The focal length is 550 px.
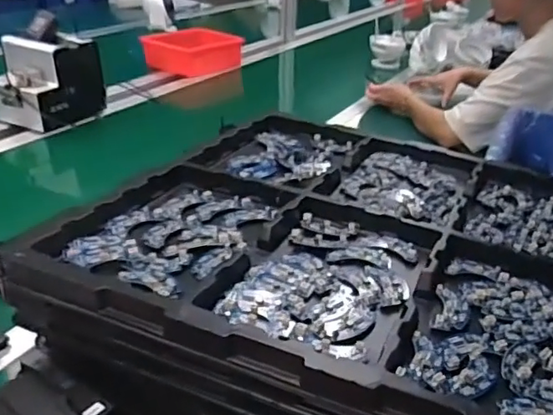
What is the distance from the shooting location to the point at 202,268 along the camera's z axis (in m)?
0.523

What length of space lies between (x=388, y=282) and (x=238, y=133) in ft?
1.215

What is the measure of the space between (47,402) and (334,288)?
0.258m

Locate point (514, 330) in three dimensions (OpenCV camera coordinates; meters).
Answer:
(0.210, 0.107, 0.452)

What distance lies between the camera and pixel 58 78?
3.825 ft

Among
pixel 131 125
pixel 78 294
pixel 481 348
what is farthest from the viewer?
pixel 131 125

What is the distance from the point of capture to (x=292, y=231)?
1.915 ft

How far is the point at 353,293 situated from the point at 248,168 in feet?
0.964

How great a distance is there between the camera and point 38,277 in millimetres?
488

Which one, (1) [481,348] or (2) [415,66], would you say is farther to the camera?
(2) [415,66]

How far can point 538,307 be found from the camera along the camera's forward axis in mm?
479

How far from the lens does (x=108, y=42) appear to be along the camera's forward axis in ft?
5.640

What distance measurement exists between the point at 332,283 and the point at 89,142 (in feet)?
2.923

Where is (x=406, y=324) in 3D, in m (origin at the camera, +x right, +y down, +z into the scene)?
(0.105, 0.094, 0.426)

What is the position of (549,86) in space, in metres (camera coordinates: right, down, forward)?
(0.613, -0.269, 1.216)

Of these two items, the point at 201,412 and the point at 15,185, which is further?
the point at 15,185

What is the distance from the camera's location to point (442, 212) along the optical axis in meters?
0.646

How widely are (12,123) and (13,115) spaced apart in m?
0.018

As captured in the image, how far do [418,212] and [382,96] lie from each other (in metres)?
0.855

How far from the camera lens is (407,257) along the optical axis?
557 millimetres

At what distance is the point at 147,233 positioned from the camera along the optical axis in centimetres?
57.8

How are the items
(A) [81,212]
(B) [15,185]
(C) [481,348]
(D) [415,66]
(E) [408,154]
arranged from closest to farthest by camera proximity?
1. (C) [481,348]
2. (A) [81,212]
3. (E) [408,154]
4. (B) [15,185]
5. (D) [415,66]

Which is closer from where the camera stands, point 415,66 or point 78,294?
point 78,294
